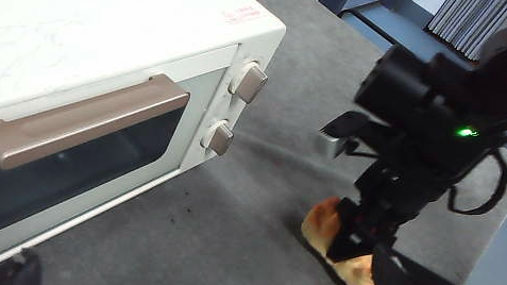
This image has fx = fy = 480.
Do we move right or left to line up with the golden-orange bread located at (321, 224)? From what I can see, right.
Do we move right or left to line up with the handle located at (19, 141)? From what I can see, left.
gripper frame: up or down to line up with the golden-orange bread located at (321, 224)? It's down in the gripper's frame.
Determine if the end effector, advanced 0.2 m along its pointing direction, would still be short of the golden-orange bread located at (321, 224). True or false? True.
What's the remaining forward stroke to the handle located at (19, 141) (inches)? 5.0 in or so.
